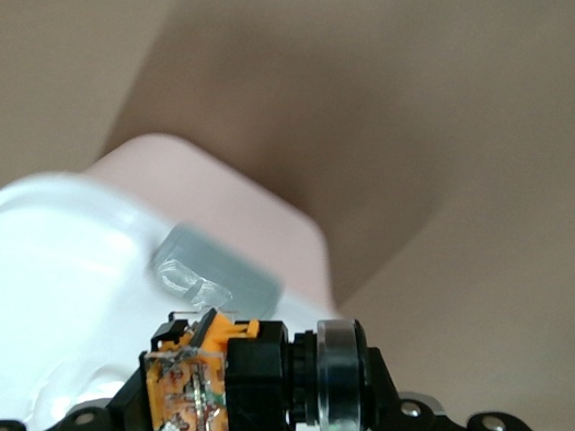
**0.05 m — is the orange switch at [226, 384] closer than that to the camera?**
No

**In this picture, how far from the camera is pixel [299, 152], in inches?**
Approx. 13.4 in

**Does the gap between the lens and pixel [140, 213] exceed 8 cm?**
Yes

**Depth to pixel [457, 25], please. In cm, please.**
Approx. 27.9 cm

